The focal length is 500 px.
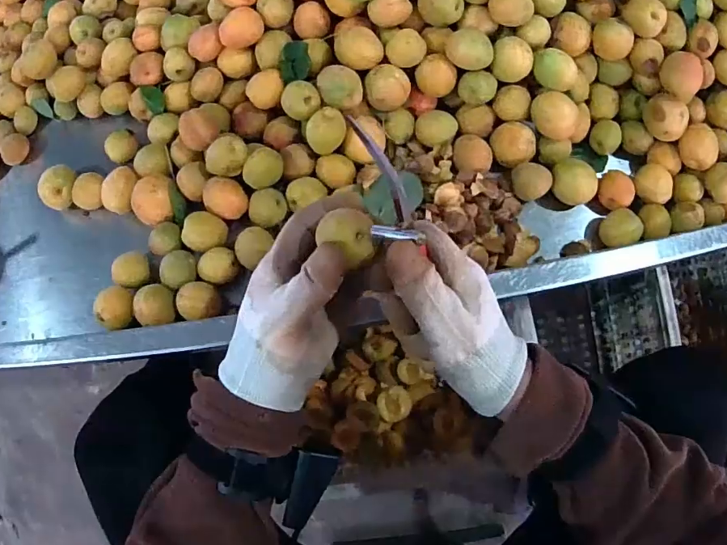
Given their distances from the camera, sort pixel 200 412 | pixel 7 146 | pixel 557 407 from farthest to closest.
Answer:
1. pixel 7 146
2. pixel 200 412
3. pixel 557 407

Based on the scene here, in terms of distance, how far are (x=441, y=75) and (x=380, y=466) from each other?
49.6cm

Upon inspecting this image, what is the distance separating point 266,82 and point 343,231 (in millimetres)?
253

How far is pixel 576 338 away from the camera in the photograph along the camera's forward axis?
0.866 metres

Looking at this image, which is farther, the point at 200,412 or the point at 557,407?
the point at 200,412

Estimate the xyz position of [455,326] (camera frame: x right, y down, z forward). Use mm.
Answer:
(52, 31, 280)

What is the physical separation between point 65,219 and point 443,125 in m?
0.458

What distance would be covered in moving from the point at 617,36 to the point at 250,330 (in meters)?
0.450

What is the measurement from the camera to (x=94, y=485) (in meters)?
0.360

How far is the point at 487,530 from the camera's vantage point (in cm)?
72.8

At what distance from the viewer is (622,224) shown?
45.4 cm

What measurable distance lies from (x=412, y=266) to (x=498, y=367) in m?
0.080

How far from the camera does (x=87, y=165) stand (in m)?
0.554

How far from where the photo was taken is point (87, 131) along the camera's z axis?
1.822 ft

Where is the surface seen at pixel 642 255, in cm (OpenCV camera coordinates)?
(27.4, -1.3, 43.4)

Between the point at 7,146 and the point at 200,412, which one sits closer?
the point at 200,412

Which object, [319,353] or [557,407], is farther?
[319,353]

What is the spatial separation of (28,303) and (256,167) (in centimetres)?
33.7

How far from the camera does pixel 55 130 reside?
1.798 feet

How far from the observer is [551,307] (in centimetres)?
91.5

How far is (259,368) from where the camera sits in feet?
1.026

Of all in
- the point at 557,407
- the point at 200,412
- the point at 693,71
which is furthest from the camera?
the point at 693,71

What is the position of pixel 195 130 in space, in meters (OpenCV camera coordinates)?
(-0.166, -0.137, 0.455)
